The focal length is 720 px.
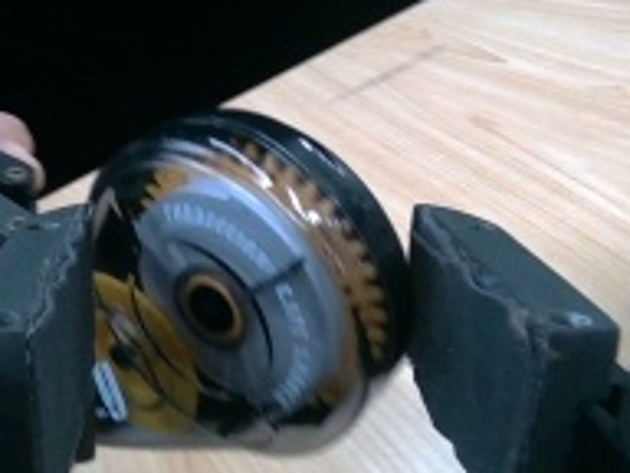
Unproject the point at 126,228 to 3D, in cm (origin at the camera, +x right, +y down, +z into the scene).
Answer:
(-2.6, -0.1, 9.4)

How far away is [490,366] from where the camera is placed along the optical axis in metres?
0.082

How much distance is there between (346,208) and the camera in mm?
91

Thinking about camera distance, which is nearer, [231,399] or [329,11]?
[231,399]

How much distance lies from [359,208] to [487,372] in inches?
0.96

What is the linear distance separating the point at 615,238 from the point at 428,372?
250mm

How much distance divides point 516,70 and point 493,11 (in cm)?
9.3

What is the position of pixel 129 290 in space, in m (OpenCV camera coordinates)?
(-0.026, 0.008, 0.098)

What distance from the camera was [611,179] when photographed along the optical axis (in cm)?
35.0

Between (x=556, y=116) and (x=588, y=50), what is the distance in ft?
0.233

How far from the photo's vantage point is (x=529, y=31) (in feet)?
1.591

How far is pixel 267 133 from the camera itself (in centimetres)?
9.5

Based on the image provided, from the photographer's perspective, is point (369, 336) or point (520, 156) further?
point (520, 156)

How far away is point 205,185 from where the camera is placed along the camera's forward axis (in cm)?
9.1

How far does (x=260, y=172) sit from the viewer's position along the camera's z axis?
92mm

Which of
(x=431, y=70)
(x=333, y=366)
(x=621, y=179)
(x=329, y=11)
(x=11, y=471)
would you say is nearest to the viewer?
(x=11, y=471)

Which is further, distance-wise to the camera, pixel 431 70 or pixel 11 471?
pixel 431 70

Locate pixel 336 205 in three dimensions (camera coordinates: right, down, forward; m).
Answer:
(0.002, -0.004, 0.091)

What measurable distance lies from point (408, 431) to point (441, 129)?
0.202m

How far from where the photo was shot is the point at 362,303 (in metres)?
0.090

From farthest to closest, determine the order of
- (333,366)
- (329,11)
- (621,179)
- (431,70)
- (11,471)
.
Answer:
1. (329,11)
2. (431,70)
3. (621,179)
4. (333,366)
5. (11,471)

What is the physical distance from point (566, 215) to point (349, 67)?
8.73 inches

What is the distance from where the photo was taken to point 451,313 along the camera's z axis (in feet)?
0.294
